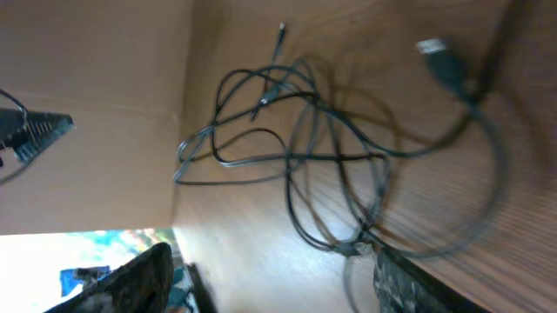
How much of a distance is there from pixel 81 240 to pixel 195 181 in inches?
84.79

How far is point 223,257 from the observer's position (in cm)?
51.7

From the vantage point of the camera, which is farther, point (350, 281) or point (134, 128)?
point (134, 128)

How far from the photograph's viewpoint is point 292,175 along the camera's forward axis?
0.325 m

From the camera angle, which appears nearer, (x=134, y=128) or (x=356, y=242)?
(x=356, y=242)

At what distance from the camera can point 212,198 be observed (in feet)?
1.934

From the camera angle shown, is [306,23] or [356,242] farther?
[306,23]

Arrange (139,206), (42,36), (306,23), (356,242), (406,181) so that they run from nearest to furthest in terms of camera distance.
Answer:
(406,181) < (356,242) < (306,23) < (42,36) < (139,206)

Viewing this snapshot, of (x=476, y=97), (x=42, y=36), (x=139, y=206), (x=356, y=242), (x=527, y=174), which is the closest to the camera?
(x=527, y=174)

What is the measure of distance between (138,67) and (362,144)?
33.04 inches

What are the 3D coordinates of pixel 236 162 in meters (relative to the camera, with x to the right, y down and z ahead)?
(-0.068, 0.011, 0.483)

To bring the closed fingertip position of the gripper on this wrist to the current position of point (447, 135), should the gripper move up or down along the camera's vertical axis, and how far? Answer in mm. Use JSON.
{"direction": "up", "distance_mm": 47}

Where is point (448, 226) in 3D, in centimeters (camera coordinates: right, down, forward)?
(10.4, 4.3, 16.9)

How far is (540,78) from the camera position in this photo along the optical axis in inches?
5.31

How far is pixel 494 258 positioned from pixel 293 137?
0.216m

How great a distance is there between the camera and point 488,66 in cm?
15.4

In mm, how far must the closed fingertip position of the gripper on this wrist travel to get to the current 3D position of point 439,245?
129

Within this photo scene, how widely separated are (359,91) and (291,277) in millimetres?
213

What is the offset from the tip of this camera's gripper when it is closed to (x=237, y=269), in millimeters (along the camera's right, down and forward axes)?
(-63, 150, 361)

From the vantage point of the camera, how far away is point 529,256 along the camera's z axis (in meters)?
0.135

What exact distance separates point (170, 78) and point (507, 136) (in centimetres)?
92.1

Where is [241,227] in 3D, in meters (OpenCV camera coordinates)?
(-0.055, 0.114, 0.450)

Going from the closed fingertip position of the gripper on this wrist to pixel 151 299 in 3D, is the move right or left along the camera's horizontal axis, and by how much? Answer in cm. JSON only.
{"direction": "left", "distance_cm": 3.6}

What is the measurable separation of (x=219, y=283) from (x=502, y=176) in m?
0.495

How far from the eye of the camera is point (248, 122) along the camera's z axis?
1.462 ft

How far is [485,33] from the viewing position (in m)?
0.156

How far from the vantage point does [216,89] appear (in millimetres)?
609
